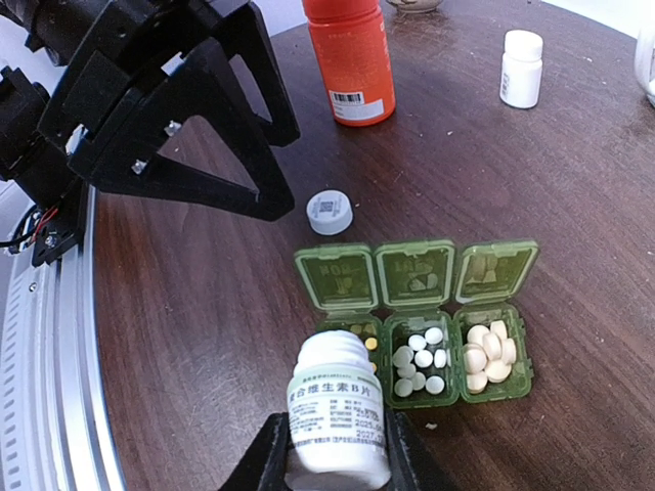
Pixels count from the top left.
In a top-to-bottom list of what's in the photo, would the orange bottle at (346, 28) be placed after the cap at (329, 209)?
no
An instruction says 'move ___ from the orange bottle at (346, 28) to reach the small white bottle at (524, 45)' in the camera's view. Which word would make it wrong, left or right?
left
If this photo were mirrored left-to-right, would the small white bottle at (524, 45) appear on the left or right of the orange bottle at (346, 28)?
left
